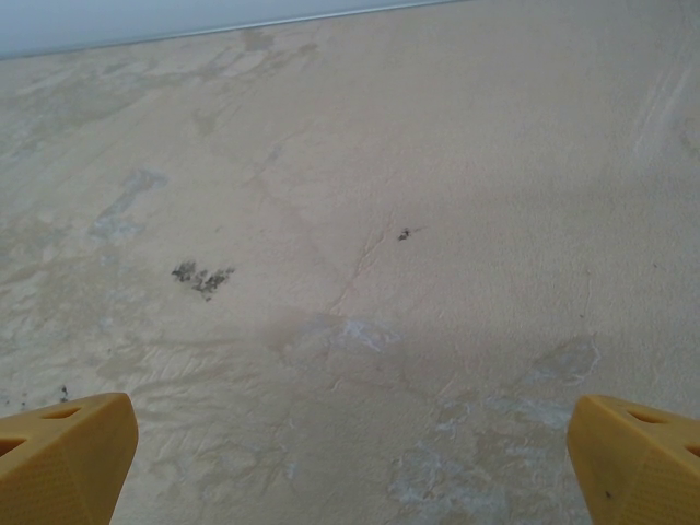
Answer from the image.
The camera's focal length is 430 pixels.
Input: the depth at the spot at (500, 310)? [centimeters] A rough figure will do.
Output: 18 cm
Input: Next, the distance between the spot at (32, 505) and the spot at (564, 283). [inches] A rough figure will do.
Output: 7 in
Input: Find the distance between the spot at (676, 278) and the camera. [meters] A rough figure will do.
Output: 0.17 m
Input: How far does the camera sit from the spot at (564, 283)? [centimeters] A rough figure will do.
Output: 18 cm
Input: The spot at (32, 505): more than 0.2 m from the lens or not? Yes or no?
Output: no
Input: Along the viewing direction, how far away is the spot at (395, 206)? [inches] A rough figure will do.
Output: 9 in
